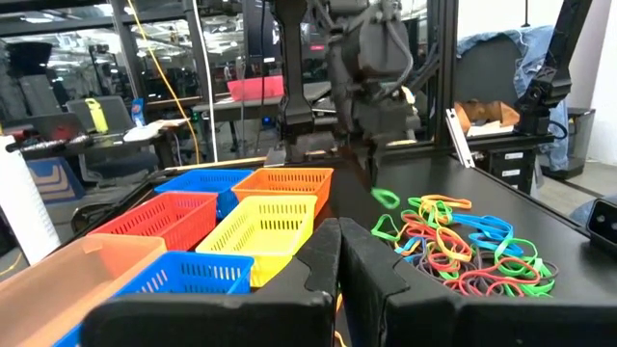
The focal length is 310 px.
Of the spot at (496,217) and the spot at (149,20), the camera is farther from the spot at (149,20).
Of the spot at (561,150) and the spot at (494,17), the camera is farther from the spot at (494,17).
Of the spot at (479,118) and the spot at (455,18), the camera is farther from the spot at (479,118).
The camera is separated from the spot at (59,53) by 3.27 metres.
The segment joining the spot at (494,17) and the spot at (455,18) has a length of 2.45 metres.
